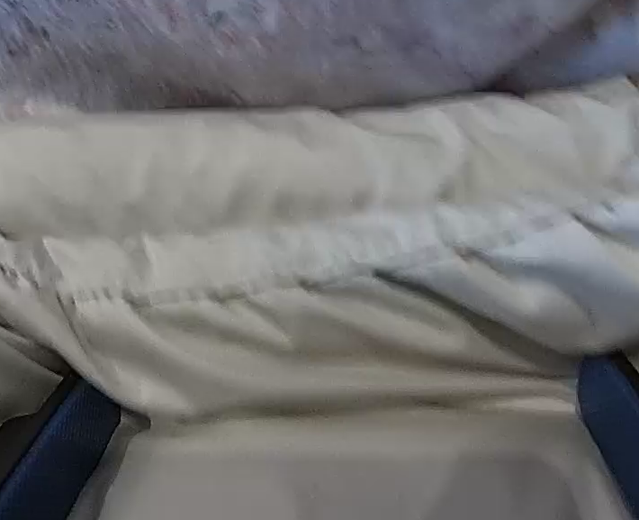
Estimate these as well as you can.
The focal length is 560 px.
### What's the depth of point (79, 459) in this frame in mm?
About 91 mm.

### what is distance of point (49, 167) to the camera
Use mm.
About 102 mm.

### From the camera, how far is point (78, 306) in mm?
About 93 mm.

